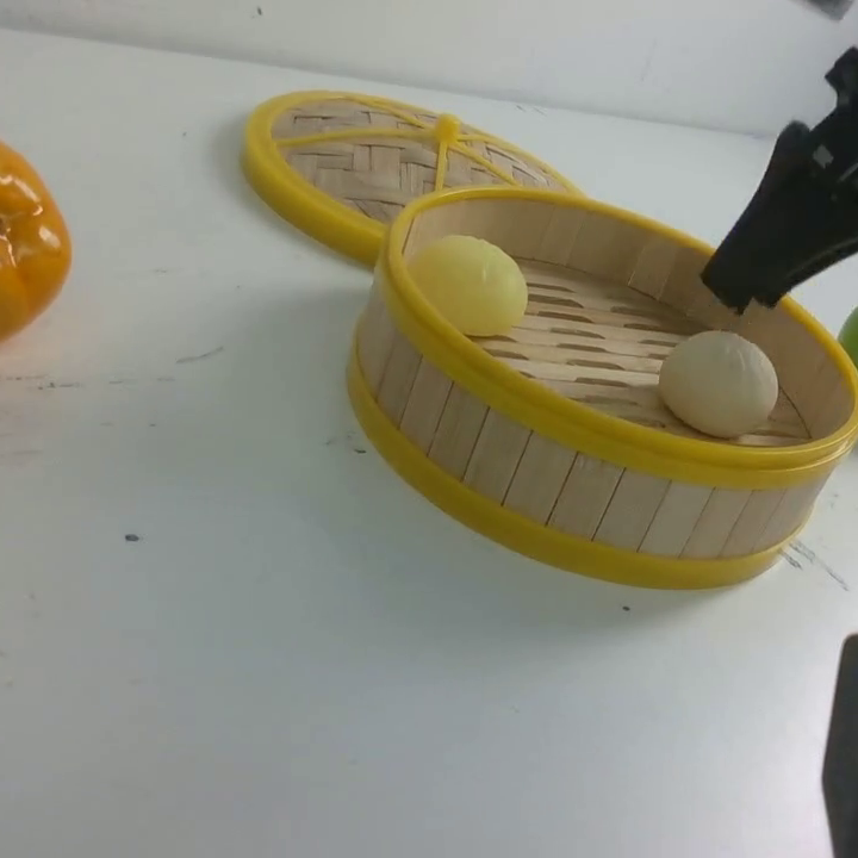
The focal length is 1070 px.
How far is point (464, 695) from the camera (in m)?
0.346
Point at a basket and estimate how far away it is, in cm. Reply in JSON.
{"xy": [518, 424], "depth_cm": 39.2}
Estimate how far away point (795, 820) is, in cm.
34.7
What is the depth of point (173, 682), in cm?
31.5
